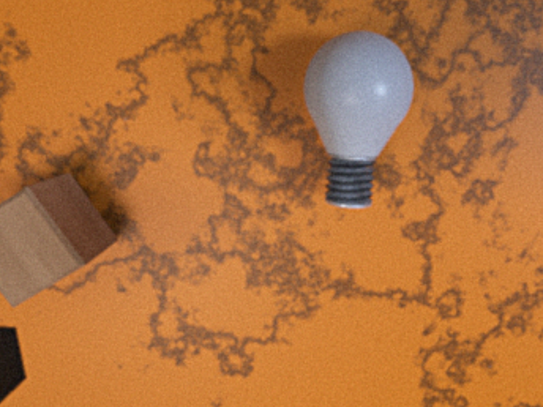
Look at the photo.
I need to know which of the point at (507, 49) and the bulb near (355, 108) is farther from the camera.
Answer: the point at (507, 49)
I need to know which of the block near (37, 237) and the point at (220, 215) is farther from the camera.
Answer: the point at (220, 215)
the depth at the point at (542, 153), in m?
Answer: about 0.171 m
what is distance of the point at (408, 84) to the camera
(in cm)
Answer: about 14.3 cm
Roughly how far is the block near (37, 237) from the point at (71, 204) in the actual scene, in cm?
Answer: about 1.8 cm
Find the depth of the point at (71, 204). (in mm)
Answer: about 175 mm
